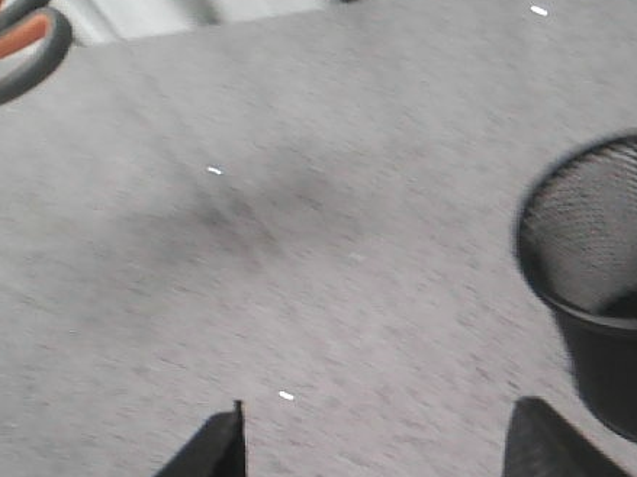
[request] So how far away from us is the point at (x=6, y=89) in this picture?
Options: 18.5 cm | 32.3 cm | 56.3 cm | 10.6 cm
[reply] 32.3 cm
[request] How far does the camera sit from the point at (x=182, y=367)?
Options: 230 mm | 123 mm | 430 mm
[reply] 430 mm
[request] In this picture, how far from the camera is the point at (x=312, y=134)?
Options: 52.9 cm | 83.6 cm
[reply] 52.9 cm
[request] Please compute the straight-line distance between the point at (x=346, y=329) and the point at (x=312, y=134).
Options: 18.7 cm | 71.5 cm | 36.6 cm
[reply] 18.7 cm
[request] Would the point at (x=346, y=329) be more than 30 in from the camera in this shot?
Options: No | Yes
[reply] No
